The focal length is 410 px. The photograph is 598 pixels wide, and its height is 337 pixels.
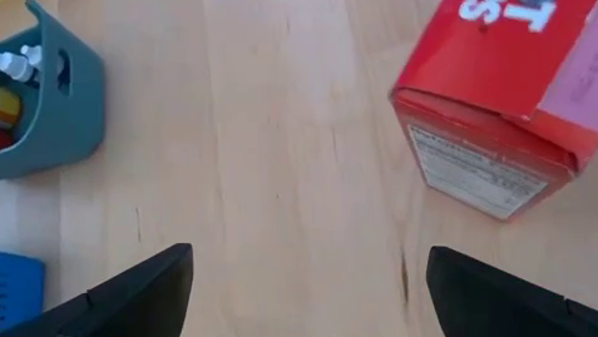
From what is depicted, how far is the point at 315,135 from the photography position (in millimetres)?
233

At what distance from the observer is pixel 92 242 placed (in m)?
0.275

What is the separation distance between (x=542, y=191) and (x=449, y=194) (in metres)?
0.097

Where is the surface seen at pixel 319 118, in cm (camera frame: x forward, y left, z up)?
(23.5, -1.1, 2.8)

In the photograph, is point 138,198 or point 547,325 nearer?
point 547,325

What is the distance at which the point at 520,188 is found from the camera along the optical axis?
0.113 m

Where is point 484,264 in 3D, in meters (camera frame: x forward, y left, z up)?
(0.094, -0.042, -0.022)

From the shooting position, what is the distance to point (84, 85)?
0.272 m

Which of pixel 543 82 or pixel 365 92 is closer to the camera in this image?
pixel 543 82

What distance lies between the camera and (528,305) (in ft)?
0.239

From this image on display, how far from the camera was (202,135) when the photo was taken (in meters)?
0.260

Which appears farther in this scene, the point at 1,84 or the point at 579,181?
the point at 1,84

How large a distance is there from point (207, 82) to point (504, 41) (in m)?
0.208

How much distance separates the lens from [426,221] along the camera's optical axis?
20.4 cm

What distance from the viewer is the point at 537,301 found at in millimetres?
74

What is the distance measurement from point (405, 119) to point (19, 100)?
0.342 m

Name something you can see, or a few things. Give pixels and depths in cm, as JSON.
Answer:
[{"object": "carton", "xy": [518, 77], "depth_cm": 8.7}]
